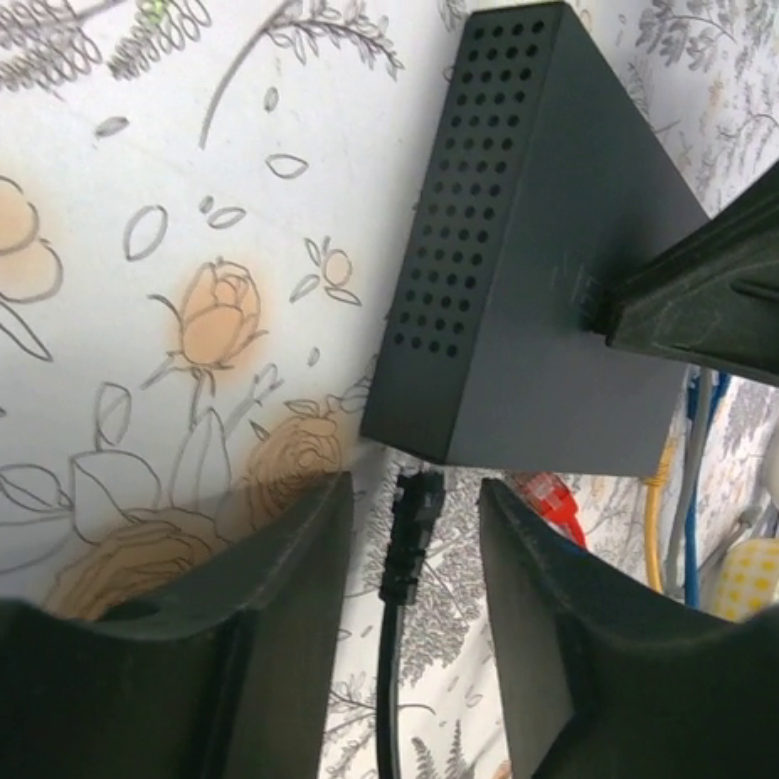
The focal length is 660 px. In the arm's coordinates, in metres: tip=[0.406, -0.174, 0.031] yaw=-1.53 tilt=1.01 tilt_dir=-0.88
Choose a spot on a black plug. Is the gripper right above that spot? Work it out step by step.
Black plug: at (418, 514)
Where the gripper would land: (407, 488)
Gap right in the image ≈ 0.002 m
Gap up in the image ≈ -0.006 m
Image right, in the arm's axes = (cos(yaw), sin(yaw)) = (cos(-1.53), sin(-1.53)) = (0.041, -0.999)
Image up, in the arm's axes = (-sin(yaw), cos(yaw)) = (0.999, 0.041)
Move = gap right × image right + gap up × image up = 0.002 × (0.041, -0.999) + (-0.006) × (0.999, 0.041) = (-0.006, -0.002) m
New position = tip + move = (0.406, -0.174) + (-0.006, -0.002) = (0.400, -0.176) m
Distance to move = √((-0.006)² + (-0.002)²) = 0.006 m
Lined up (within 0.02 m)? 0.006 < 0.02, so yes
